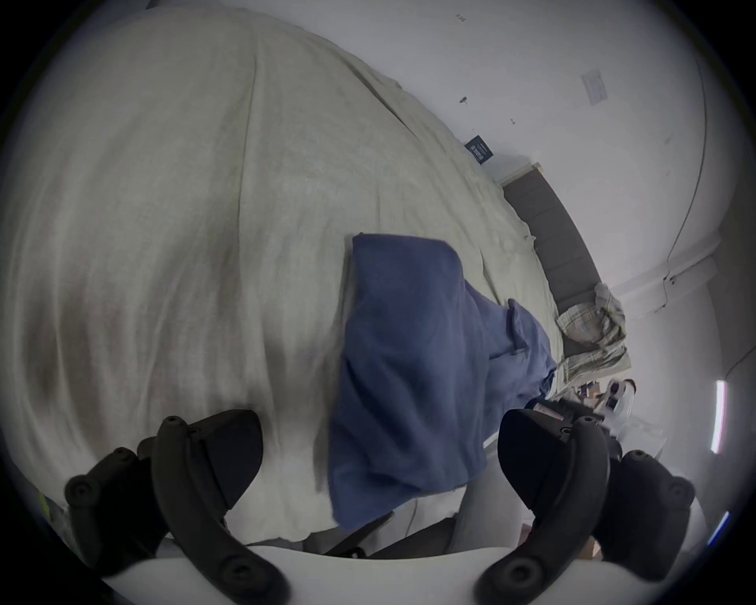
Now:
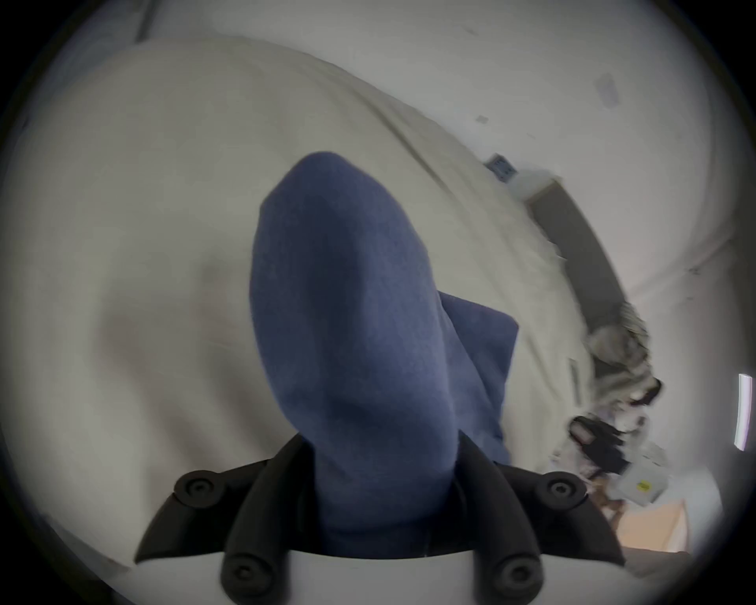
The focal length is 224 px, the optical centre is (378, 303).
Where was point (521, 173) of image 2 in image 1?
[498, 156]
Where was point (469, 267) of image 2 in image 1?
[411, 170]
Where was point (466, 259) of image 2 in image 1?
[409, 163]
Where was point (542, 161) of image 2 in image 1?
[520, 147]
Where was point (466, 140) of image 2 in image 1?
[444, 116]
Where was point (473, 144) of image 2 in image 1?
[453, 125]
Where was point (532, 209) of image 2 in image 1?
[505, 191]
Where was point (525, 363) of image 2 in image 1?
[483, 292]
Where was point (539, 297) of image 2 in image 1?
[503, 250]
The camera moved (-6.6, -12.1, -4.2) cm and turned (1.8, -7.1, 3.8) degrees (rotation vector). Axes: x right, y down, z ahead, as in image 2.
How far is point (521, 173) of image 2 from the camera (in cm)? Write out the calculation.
Match in image 1: (498, 156)
Lens distortion: too large to triangulate
Depth ≈ 97.8 cm
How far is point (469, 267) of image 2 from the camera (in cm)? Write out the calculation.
Match in image 1: (411, 170)
Lens distortion: too large to triangulate
Depth ≈ 30.3 cm
